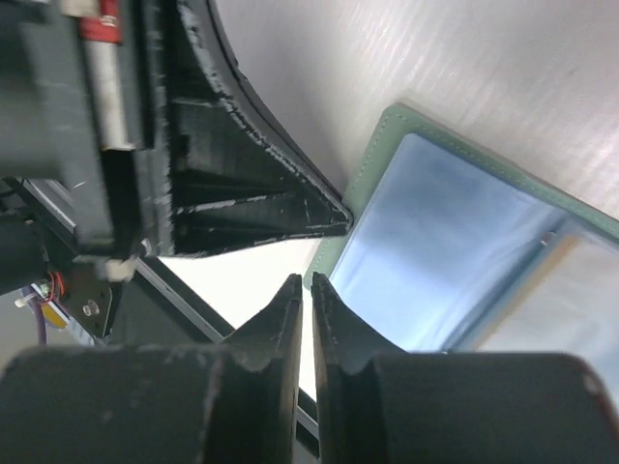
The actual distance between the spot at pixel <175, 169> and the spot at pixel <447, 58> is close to 11cm.
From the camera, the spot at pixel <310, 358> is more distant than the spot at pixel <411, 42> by 8cm.
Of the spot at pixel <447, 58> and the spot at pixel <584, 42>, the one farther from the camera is the spot at pixel <447, 58>.
